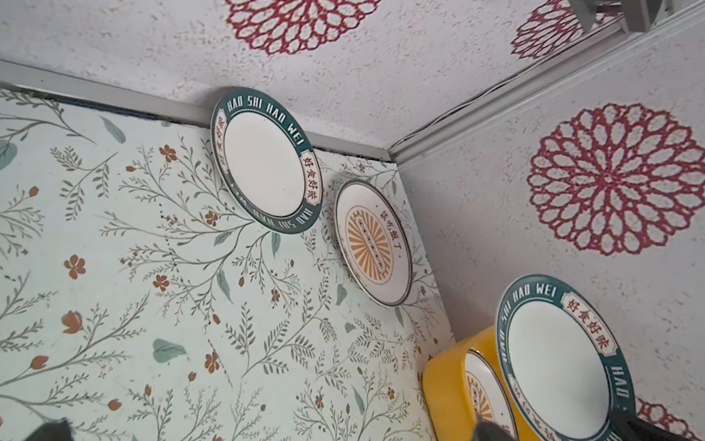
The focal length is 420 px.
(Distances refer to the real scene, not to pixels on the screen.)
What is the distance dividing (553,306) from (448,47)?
0.33m

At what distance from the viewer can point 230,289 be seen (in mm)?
409

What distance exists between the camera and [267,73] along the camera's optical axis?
1.627 ft

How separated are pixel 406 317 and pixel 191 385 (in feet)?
1.25

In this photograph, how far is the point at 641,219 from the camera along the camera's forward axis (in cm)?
69.5

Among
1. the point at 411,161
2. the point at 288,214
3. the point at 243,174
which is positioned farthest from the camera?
the point at 411,161

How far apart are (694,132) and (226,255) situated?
644mm

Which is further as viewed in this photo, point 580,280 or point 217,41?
point 580,280

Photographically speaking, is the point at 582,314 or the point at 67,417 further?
the point at 582,314

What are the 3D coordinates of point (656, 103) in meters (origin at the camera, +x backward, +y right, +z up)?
(-0.683, 0.415, 0.156)

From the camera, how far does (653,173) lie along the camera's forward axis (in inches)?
27.03

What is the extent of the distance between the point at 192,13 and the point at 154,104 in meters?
0.11

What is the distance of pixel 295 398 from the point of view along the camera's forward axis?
43.3 centimetres

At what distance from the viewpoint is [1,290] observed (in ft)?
0.81

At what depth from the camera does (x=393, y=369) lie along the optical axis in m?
0.59

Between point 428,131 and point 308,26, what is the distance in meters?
0.43

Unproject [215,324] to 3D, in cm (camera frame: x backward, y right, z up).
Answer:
(-38.1, -13.1, -9.1)

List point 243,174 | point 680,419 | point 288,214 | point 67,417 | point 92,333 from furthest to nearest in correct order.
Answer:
point 680,419
point 288,214
point 243,174
point 92,333
point 67,417

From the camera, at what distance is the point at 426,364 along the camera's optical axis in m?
0.67

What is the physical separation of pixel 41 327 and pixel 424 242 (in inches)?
27.76

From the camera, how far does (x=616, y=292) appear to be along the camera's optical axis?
714mm

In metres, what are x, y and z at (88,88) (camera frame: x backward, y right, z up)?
(-0.360, -0.253, 0.119)
